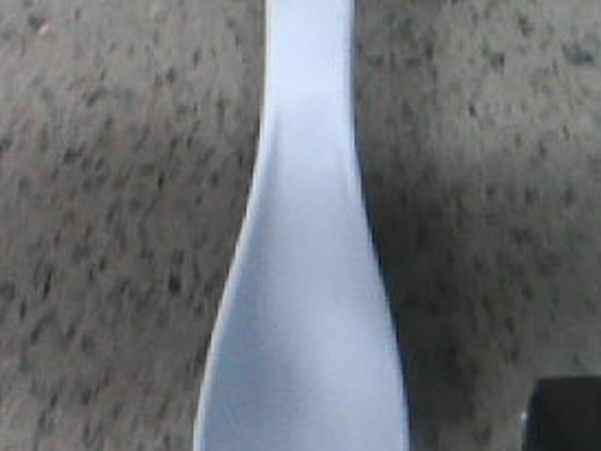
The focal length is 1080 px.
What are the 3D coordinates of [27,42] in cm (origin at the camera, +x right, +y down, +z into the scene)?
(-5.1, -3.4, 20.1)

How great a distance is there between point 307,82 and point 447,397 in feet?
0.20

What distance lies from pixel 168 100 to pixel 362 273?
0.162ft

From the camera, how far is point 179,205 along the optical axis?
200mm

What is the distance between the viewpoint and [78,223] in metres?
0.20

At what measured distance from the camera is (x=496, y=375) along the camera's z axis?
0.645 ft

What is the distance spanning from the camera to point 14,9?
201mm

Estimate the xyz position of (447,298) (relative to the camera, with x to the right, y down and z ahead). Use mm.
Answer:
(26, 13, 197)

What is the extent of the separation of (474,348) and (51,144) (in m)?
0.09

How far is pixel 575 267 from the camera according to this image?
0.636ft

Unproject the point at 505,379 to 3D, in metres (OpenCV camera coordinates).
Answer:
(0.036, 0.027, 0.197)

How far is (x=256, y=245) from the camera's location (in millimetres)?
186

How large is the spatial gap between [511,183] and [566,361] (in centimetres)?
3.2

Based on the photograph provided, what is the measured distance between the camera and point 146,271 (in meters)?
0.20

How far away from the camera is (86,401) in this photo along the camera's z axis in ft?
0.67

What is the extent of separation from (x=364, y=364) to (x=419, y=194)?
3.3 cm

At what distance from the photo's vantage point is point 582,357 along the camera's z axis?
0.640 ft
